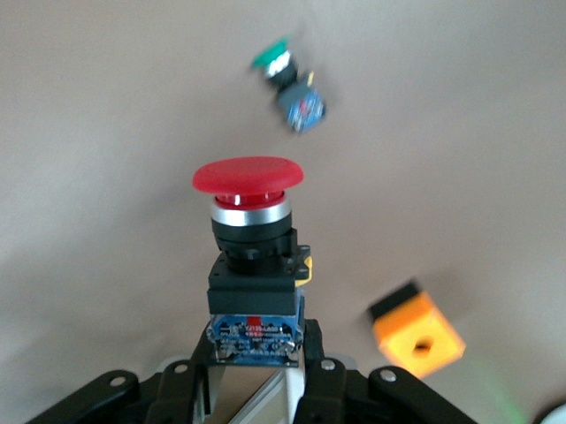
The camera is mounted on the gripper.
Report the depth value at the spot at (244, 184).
11.3 cm

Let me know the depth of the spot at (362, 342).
47.2 cm

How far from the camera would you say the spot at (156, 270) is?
41.5 cm

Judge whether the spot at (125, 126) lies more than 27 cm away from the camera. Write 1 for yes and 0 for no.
1

